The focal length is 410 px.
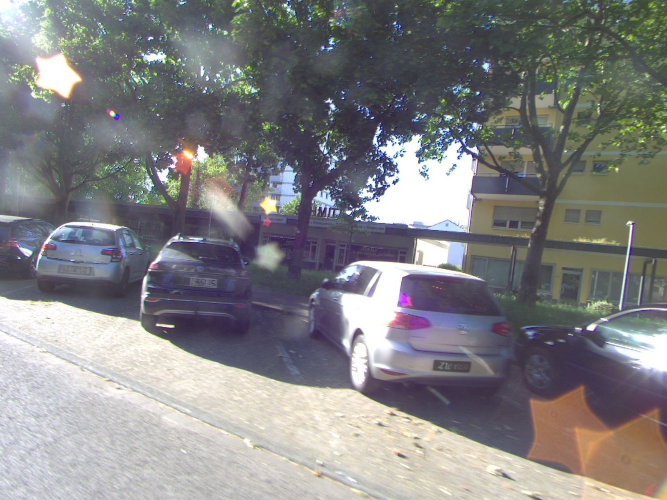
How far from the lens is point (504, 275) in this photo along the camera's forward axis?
86.7 feet

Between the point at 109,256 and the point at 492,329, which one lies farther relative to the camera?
the point at 109,256

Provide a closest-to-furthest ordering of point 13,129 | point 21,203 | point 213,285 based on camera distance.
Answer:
1. point 213,285
2. point 13,129
3. point 21,203

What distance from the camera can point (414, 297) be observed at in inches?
172

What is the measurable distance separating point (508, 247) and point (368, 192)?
10.6 meters

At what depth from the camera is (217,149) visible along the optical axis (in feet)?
36.6

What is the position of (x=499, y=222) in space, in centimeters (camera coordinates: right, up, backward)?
(1059, 171, -2690)

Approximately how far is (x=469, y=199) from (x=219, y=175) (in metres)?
37.9

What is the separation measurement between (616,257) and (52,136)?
96.2 feet

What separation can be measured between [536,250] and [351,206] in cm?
786

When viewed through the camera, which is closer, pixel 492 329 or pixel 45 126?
pixel 492 329

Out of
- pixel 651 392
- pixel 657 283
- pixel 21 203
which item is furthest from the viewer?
pixel 21 203

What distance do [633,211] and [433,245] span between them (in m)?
12.2

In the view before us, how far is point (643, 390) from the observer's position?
411 cm

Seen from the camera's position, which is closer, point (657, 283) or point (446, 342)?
point (446, 342)

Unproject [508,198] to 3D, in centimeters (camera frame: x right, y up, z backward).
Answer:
(1068, 303, -2579)

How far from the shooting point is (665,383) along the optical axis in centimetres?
389

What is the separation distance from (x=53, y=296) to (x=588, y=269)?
26.0 meters

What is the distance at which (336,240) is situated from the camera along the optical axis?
2954 cm

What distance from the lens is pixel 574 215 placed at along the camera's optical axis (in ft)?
82.0

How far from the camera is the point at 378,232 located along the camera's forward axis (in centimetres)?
2596

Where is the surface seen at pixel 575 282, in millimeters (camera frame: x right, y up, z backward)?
(14418, -1863, -25087)

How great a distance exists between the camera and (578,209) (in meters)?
24.7
